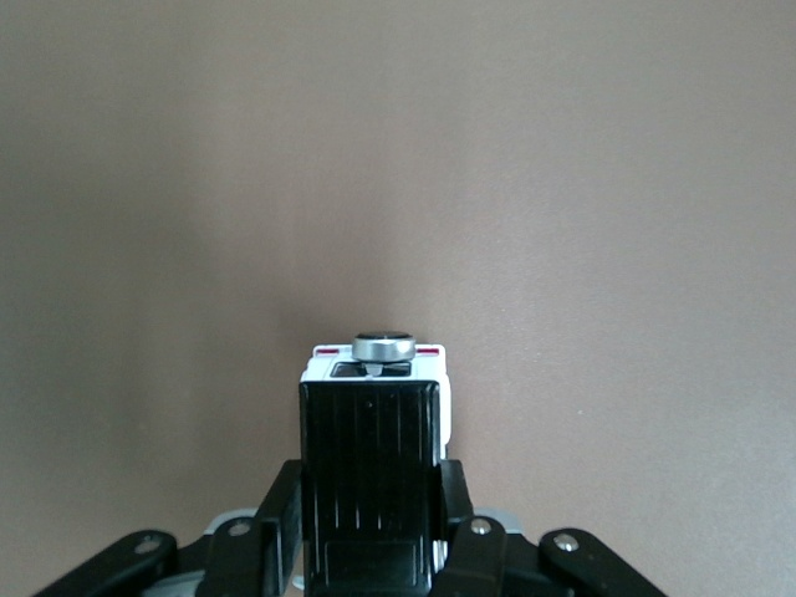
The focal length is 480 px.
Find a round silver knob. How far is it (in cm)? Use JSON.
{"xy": [374, 347], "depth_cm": 15.7}
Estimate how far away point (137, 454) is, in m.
0.198
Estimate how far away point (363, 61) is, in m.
0.199
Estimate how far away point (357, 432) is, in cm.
14.6
